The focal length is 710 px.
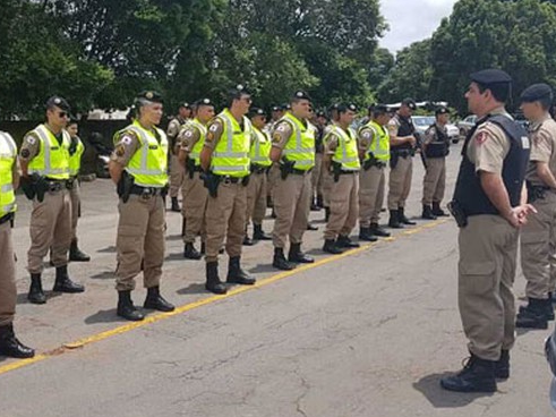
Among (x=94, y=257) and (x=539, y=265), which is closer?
(x=539, y=265)

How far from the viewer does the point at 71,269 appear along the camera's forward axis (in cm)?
845

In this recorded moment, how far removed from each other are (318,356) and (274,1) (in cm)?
2984

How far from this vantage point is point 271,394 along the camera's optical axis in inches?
183

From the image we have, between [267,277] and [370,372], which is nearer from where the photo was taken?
[370,372]

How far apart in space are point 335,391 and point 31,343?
8.28ft

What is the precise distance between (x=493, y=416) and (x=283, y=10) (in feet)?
103

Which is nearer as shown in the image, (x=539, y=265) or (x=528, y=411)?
(x=528, y=411)

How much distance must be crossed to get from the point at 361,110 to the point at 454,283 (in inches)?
1199

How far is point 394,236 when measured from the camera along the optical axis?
431 inches

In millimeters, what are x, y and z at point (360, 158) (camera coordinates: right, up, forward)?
(1230, 750, 10557)

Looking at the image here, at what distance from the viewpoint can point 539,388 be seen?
15.9 ft

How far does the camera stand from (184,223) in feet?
31.6

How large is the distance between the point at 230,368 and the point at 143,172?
2.04 m

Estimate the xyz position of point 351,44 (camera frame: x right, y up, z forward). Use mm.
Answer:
(3958, 8800, 38144)

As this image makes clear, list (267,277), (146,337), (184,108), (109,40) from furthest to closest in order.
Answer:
(109,40), (184,108), (267,277), (146,337)

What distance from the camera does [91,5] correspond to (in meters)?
20.2

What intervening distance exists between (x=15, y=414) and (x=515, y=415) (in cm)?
307

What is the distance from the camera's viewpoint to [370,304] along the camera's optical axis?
22.7 ft

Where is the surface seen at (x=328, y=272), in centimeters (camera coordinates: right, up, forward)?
(59, -75, 829)

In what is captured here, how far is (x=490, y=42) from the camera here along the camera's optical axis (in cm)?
4424

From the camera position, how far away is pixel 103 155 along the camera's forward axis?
63.4ft

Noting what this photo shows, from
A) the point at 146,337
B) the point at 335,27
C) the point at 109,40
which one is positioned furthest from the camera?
the point at 335,27
